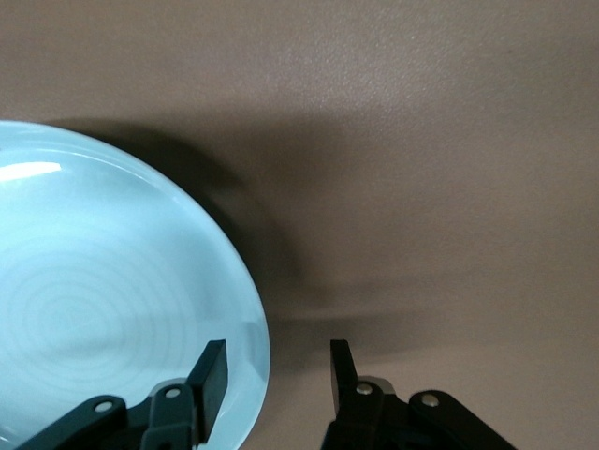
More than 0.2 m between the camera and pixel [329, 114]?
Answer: No.
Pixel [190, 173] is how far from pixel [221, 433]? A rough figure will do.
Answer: 12 cm.
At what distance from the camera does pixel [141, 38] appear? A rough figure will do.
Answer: 13 cm.
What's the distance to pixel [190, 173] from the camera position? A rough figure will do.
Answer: 15 cm.
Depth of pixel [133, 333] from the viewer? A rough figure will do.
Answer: 16 cm.
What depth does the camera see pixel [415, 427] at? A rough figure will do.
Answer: 10 cm.
